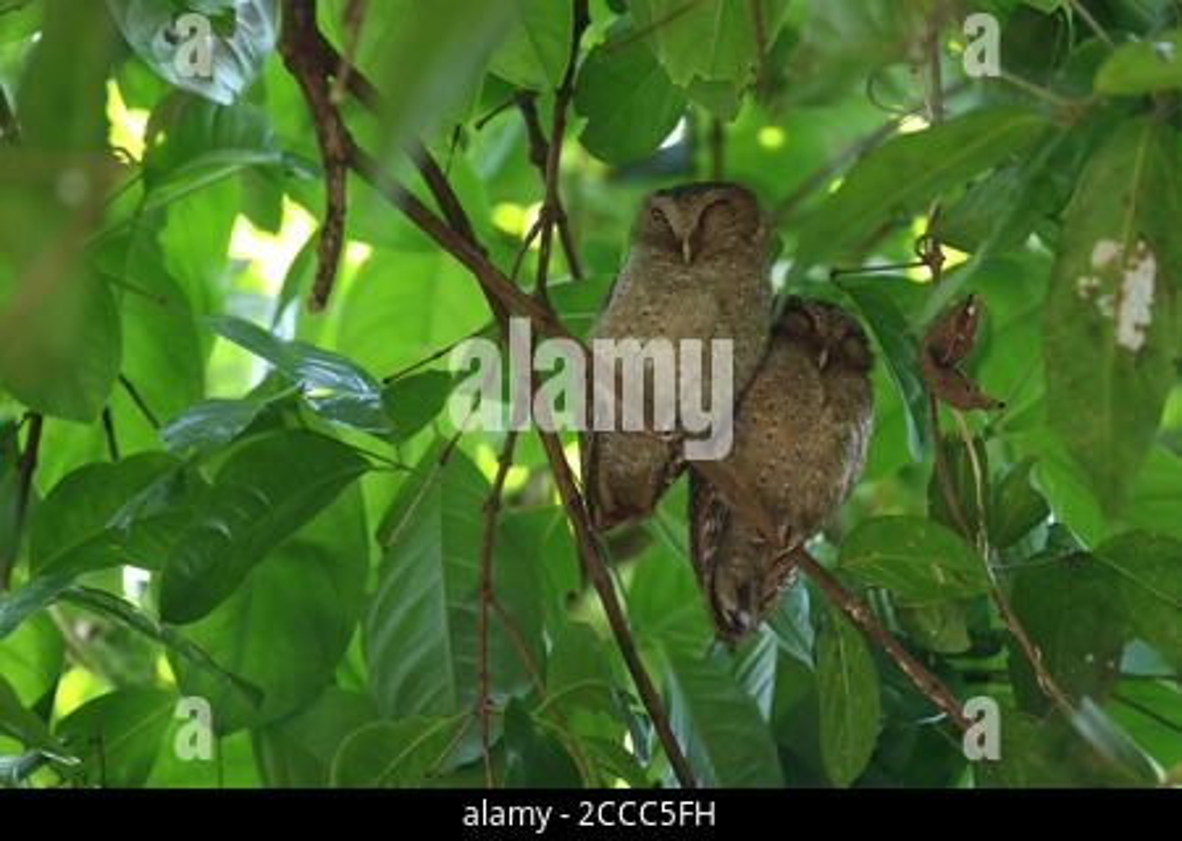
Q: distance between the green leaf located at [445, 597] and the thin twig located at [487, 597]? roughly 0.16 m
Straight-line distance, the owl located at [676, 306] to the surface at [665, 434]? roughly 0.07 m
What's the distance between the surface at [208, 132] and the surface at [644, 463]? roughly 0.31 m
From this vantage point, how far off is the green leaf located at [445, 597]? roughly 1.53 m
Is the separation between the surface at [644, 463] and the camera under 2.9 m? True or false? true
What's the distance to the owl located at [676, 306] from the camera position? roughly 1.51 m
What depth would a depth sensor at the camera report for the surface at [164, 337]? roughly 1.62 m
